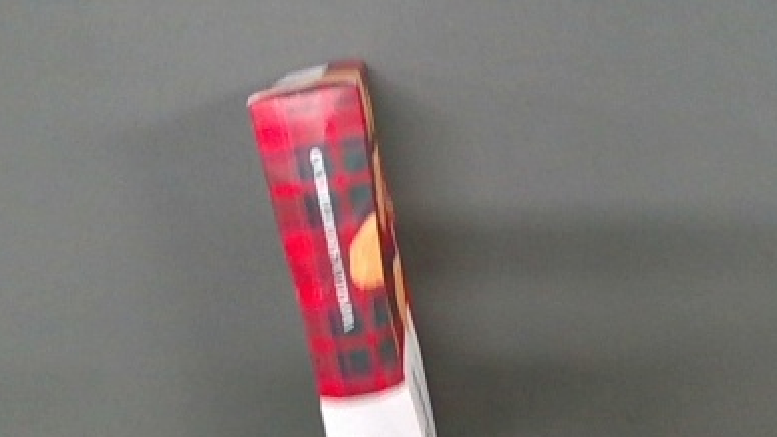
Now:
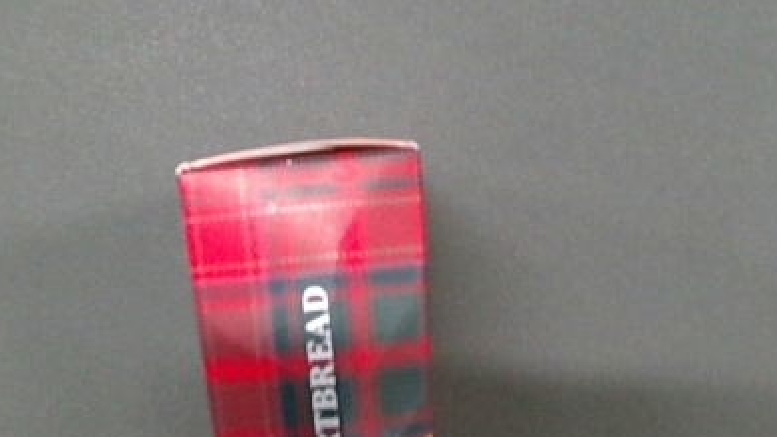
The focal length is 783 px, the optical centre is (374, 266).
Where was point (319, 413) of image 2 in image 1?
[320, 207]
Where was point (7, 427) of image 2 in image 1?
[146, 242]
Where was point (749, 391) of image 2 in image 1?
[589, 187]
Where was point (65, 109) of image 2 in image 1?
[157, 49]
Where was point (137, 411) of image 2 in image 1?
[221, 227]
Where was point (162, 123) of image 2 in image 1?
[216, 52]
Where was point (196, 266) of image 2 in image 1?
[257, 145]
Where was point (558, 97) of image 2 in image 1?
[458, 13]
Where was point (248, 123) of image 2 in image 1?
[268, 47]
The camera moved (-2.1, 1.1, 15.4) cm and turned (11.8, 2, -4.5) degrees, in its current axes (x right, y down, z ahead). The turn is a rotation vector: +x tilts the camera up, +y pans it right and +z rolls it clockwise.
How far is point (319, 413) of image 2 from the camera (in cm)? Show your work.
In image 1: (320, 207)
Lens distortion: small
Without the rotation = (320, 207) rotated by (-11.8, -2, 4.5) degrees = (290, 364)
Parallax in y = 364 − 413 = -49 px
Pixels from centre = 364 − 266 = 98 px
Depth = (focal length × move down − pixels from centre × move ahead) / parallax = (783 × 1.1 − 98 × 15.4) / (-49) = (861.3 − 1509.2) / (-49) = -647.9 / (-49) = 13.2 cm
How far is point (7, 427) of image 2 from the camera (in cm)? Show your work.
In image 1: (146, 242)
Lens distortion: small
Without the rotation = (146, 242) rotated by (-11.8, -2, 4.5) degrees = (109, 386)
Parallax in x = 109 − 7 = 102 px
Pixels from centre = 109 − 374 = -265 px
Depth = (focal length × move right − pixels from centre × move ahead) / parallax = (783 × (-2.1) − (-265) × 15.4) / 102 = (-1644.3 − (-4081)) / 102 = 2436.7 / 102 = 23.9 cm
